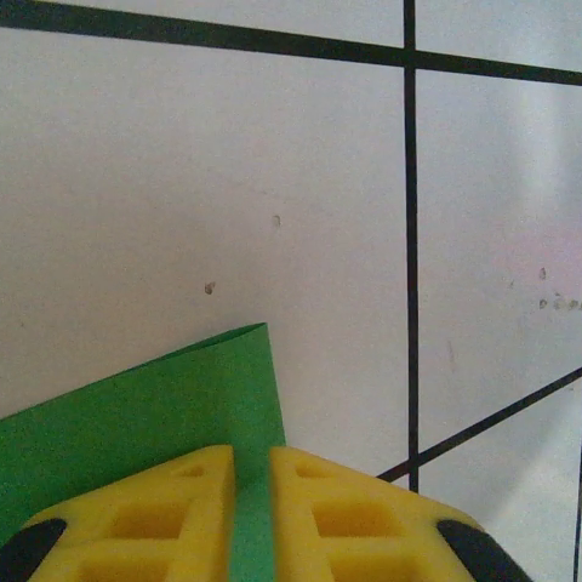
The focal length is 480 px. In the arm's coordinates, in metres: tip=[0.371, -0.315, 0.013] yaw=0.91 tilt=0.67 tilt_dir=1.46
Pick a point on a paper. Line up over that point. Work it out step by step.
Paper: pixel (100, 450)
Going straight down, the gripper lands at: (247, 467)
Gap right in the picture ≈ -0.028 m
Gap up in the picture ≈ 0.010 m
Picture right, in the arm's axes = (cos(yaw), sin(yaw)) = (cos(0.91), sin(0.91)) = (0.614, 0.790)
Picture up, in the arm's axes = (-sin(yaw), cos(yaw)) = (-0.790, 0.614)
Move = gap right × picture right + gap up × picture up = -0.028 × (0.614, 0.790) + 0.010 × (-0.790, 0.614) = (-0.025, -0.016) m
Goal = tip + move = (0.371, -0.315) + (-0.025, -0.016) = (0.346, -0.331) m
Length of the move = √((-0.025)² + (-0.016)²) = 0.030 m
Lined up already (within 0.02 m)? 0.030 ≥ 0.02, so no
